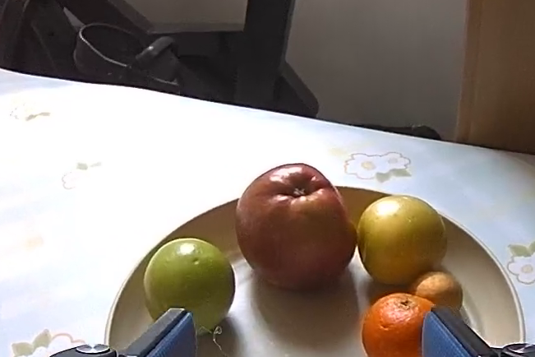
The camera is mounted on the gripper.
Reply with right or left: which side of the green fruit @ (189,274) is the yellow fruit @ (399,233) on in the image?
right

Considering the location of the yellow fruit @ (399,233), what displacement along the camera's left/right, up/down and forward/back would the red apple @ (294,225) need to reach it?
5.1 centimeters to the right / 0.4 centimeters down / 0.5 centimeters forward

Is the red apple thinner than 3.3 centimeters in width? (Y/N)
N

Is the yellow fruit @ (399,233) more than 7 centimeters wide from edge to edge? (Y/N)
N

